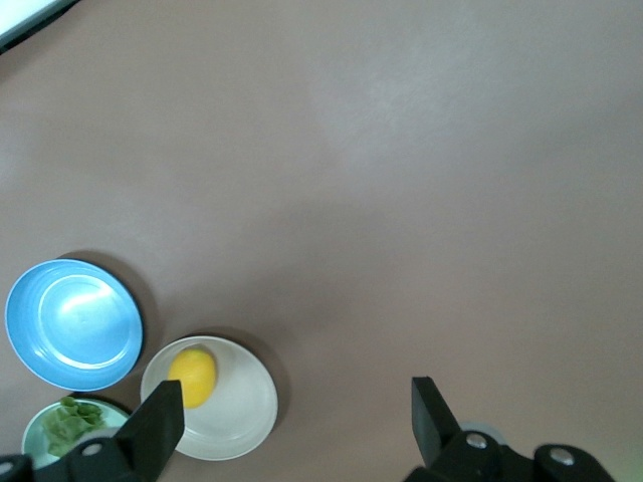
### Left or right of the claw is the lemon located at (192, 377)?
Pretty sure it's left.

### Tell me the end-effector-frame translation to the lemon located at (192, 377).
The gripper should go 15.9 cm to the left, 15.6 cm down and 33.0 cm forward.

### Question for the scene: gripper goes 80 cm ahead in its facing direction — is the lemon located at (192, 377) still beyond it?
Nope

